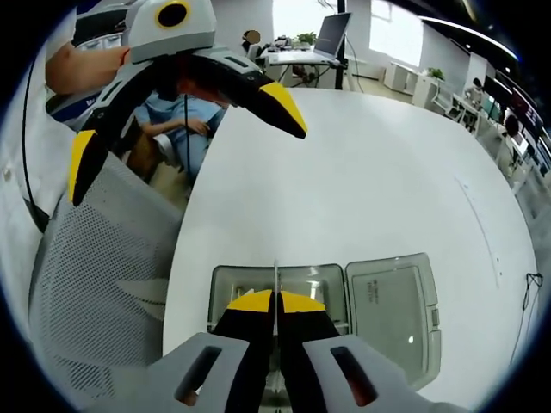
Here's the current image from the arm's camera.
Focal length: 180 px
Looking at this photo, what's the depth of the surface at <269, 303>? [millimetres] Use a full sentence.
The range from the camera to the surface at <269, 303> is 91 mm.

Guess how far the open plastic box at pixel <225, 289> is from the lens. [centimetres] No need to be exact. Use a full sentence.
The distance between the lens and the open plastic box at pixel <225, 289> is 16 cm.

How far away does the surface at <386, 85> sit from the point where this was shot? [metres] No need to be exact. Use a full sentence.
The distance between the lens and the surface at <386, 85> is 3.10 m.

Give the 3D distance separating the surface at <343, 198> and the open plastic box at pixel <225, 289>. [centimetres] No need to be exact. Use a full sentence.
A string stretched from the surface at <343, 198> to the open plastic box at pixel <225, 289> would measure 19 cm.

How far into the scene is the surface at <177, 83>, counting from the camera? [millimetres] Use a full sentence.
Relative to the camera, the surface at <177, 83> sits at a depth of 137 mm.

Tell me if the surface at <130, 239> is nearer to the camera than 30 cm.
Yes

